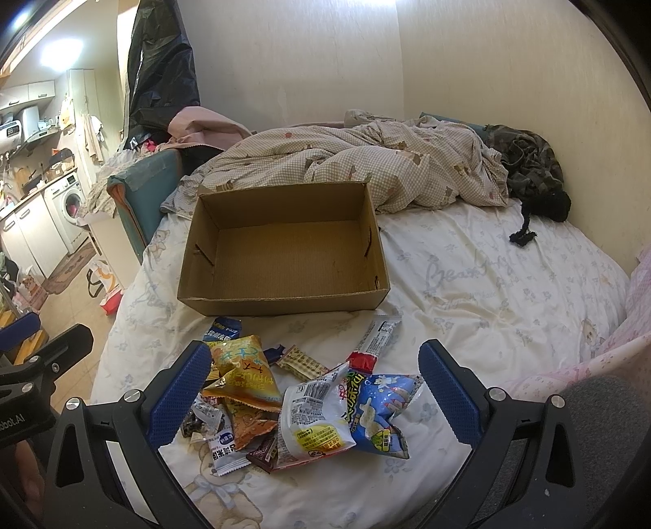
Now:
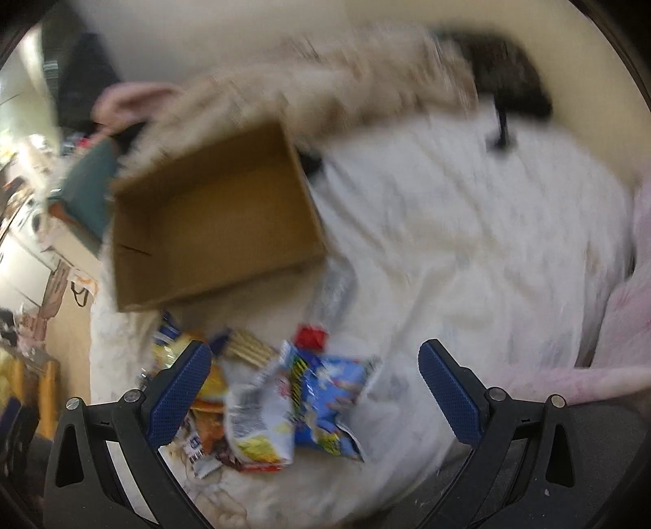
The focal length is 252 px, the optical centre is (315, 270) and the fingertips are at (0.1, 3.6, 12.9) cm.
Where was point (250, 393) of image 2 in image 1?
[320, 386]
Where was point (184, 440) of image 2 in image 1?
[213, 434]
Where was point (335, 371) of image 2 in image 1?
[389, 380]
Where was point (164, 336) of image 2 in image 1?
[218, 334]
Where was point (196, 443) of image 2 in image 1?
[228, 438]
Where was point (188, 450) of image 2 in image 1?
[215, 445]
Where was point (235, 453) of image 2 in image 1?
[285, 444]
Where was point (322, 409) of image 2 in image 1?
[380, 407]
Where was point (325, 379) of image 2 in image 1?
[381, 385]
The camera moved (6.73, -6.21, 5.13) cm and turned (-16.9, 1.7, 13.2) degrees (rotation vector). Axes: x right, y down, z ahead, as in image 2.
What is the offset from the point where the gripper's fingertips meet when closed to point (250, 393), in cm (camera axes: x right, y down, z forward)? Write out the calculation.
Match in image 1: (320, 386)
Lens distortion: noticeable, but triangulation still works here
With the camera's turn undone = (320, 386) rotated by (16.9, -1.7, -13.2) degrees = (328, 302)
Disparity in y = 302 − 393 = -91 px
Pixels from centre = 302 − 270 = 32 px
Depth = (focal length × move down − pixels from centre × move ahead) ÷ disparity = (252 × (-6.21) − 32 × 5.13) ÷ (-91) = (-1564.92 − 164.16) ÷ (-91) = -1729.08 ÷ (-91) = 19.0 cm
Right of the camera ≈ -5.5 cm
Down from the camera ≈ 10.4 cm
From the fingertips = (right, down, depth) − fingertips = (-5.5, 10.4, 19.0) − (0.1, 3.6, 12.9) = (-5.6, 6.8, 6.1) cm
Between the fingers? no
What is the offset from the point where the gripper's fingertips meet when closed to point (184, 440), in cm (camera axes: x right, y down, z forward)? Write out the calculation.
Match in image 1: (213, 434)
Lens distortion: too large to triangulate
Depth by eye ≈ 21.4 cm
Right of the camera ≈ -15.4 cm
Down from the camera ≈ 19.9 cm
From the fingertips = (right, down, depth) − fingertips = (-15.4, 19.9, 21.4) − (0.1, 3.6, 12.9) = (-15.5, 16.3, 8.5) cm
Between the fingers? no
